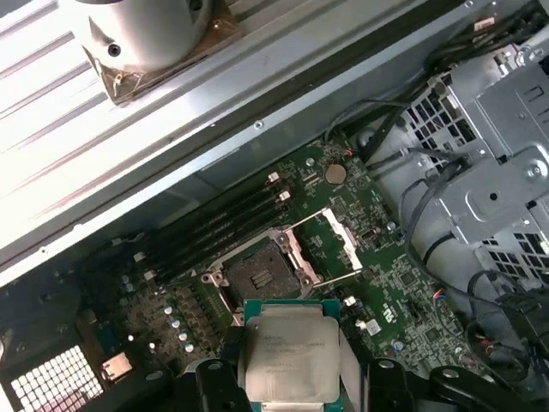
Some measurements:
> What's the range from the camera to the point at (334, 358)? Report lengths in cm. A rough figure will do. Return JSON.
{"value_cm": 15}
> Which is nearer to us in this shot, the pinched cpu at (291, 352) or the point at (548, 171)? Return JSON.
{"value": "pinched cpu at (291, 352)"}
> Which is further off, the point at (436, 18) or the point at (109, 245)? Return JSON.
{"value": "point at (109, 245)"}
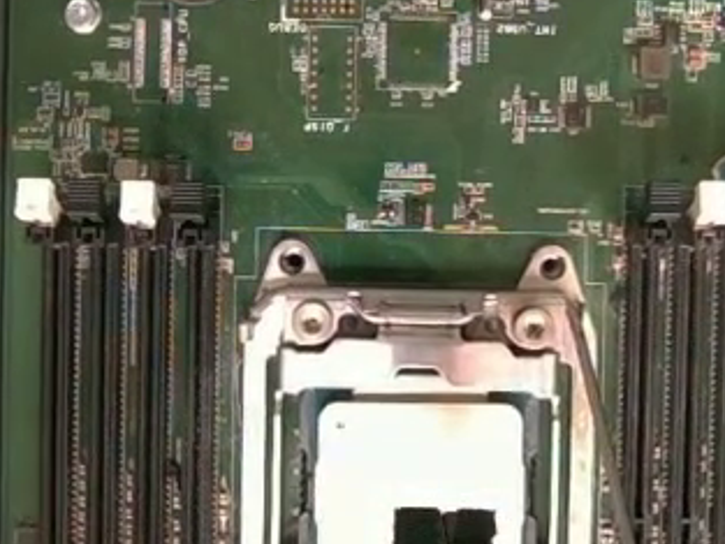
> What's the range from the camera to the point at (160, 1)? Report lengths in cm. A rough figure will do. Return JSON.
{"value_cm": 20}
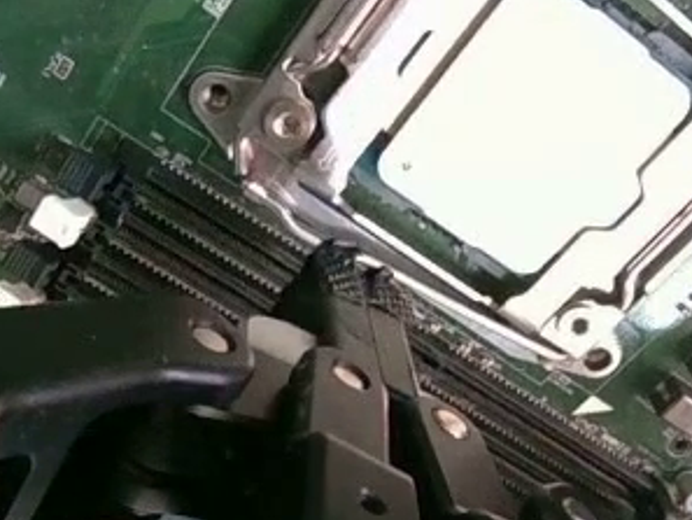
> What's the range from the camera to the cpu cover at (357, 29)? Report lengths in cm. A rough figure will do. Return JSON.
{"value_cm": 16}
